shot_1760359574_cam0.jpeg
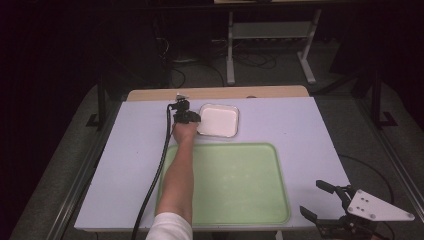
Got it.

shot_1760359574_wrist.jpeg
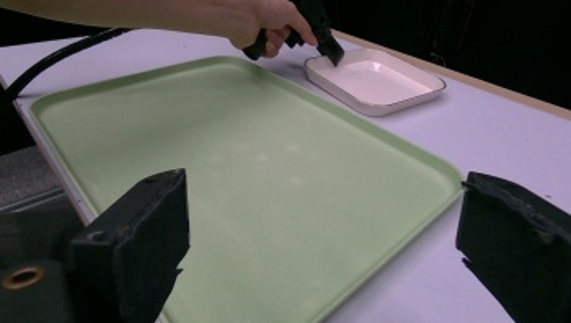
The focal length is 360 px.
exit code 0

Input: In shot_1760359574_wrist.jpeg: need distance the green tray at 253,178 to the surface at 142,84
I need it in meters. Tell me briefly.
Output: Estimated: 0.232m.
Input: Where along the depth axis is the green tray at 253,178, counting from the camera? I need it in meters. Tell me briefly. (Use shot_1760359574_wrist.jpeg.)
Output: 0.311m, roughly.
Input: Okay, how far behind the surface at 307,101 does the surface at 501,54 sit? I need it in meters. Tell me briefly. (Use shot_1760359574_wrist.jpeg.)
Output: Approximately 1.068m.
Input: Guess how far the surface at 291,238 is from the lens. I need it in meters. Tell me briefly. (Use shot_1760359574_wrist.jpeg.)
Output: 0.259m.
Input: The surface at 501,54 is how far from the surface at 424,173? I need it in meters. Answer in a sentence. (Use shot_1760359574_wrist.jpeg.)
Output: They're about 1.485m apart.
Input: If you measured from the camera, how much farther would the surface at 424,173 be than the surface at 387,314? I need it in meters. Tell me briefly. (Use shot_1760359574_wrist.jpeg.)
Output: Just about 0.108m.
